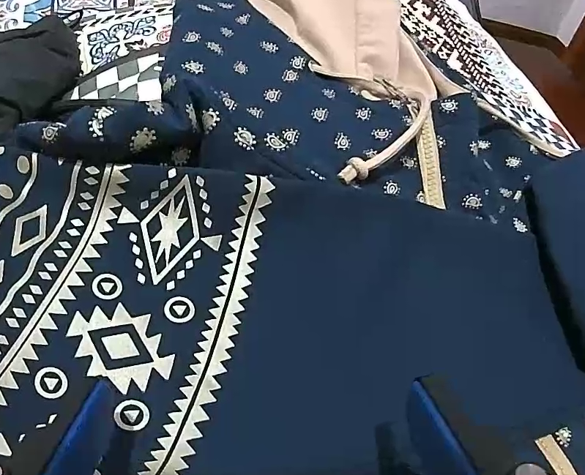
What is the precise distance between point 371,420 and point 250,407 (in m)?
0.046

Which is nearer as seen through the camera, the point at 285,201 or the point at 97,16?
the point at 285,201

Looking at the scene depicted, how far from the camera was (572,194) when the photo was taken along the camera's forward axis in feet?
0.859

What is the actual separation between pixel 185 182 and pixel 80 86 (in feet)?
0.481

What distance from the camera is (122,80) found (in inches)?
10.05

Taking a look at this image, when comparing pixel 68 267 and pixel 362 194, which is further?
pixel 362 194

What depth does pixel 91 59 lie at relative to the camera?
10.49 inches

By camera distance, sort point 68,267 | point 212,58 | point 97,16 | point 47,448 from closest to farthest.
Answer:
point 47,448 → point 68,267 → point 212,58 → point 97,16

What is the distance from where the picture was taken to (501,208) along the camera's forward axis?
27.4 cm

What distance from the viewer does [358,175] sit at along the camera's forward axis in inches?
8.73

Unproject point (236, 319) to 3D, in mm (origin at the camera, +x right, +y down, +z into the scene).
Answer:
(-22, 31, 170)

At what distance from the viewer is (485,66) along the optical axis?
469mm

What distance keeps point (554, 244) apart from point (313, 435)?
19.8 cm

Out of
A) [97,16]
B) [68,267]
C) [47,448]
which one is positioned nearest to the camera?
[47,448]

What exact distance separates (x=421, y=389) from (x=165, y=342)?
9.4 centimetres

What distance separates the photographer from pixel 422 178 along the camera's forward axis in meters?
0.251

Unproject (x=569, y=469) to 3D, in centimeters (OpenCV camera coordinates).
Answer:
(12.5, 9.8, 15.0)

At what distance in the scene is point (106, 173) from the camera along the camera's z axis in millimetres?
166

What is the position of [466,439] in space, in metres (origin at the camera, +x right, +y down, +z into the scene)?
(0.037, 0.041, 0.081)

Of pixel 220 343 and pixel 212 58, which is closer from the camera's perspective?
pixel 220 343

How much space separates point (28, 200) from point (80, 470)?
0.390 feet

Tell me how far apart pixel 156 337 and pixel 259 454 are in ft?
0.187

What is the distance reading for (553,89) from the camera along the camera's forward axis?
156.8cm
